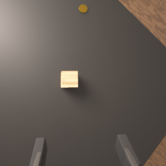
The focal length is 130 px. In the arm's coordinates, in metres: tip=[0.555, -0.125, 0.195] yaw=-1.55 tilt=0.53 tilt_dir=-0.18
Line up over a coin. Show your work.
Coin: at (83, 8)
Spot straight below the gripper: (68, 116)
Error right in the image ≈ 0.040 m
Error up in the image ≈ 0.228 m
Image right, in the arm's axes = (cos(yaw), sin(yaw)) = (cos(-1.55), sin(-1.55)) = (0.021, -1.000)
Image up, in the arm's axes = (-sin(yaw), cos(yaw)) = (1.000, 0.021)
Move = error right × image right + error up × image up = 0.040 × (0.021, -1.000) + 0.228 × (1.000, 0.021) = (0.229, -0.035) m
New position = tip + move = (0.555, -0.125) + (0.229, -0.035) = (0.784, -0.160) m
Distance to move = √(0.229² + (-0.035)²) = 0.232 m
Already lined up (within 0.02 m)? 0.232 ≥ 0.02, so no
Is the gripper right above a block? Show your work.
Block: at (69, 79)
Spot straight below the gripper: (68, 116)
Error right in the image ≈ 0.002 m
Error up in the image ≈ 0.075 m
Image right, in the arm's axes = (cos(yaw), sin(yaw)) = (cos(-1.55), sin(-1.55)) = (0.021, -1.000)
Image up, in the arm's axes = (-sin(yaw), cos(yaw)) = (1.000, 0.021)
Move = error right × image right + error up × image up = 0.002 × (0.021, -1.000) + 0.075 × (1.000, 0.021) = (0.075, 0.000) m
New position = tip + move = (0.555, -0.125) + (0.075, 0.000) = (0.630, -0.125) m
Distance to move = √(0.075² + 0.000²) = 0.075 m
Lined up (within 0.02 m)? 0.075 ≥ 0.02, so no
